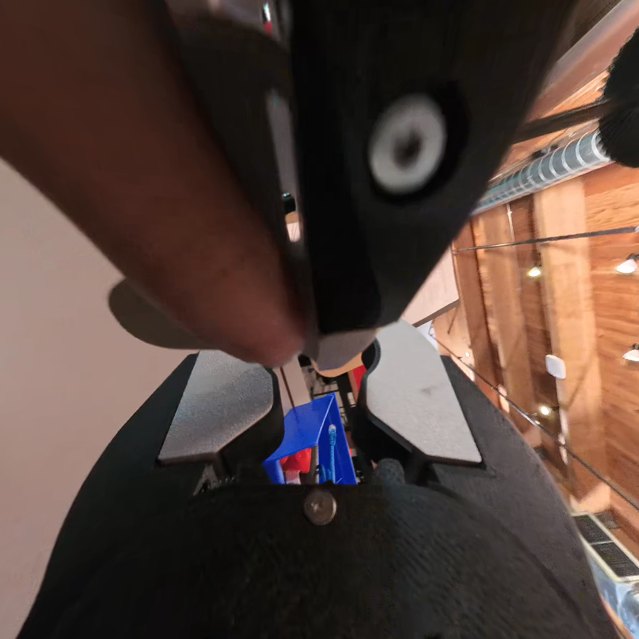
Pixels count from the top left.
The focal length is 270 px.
Seen from the camera, which is farther off, the cube seen at (311,439) or the spot at pixel (637,178)?
the spot at pixel (637,178)
Say how much deeper the spot at pixel (568,166) sits than the spot at pixel (47,34).
194 cm
Checking: how far is the cube seen at (311,439) from the spot at pixel (33,211)?
34 cm
For the spot at pixel (33,211) and the spot at pixel (549,241), which is farther from the camera?
the spot at pixel (549,241)
Find the depth of the spot at pixel (526,208).
364 cm
Find the depth of the spot at pixel (75,431).
17 cm
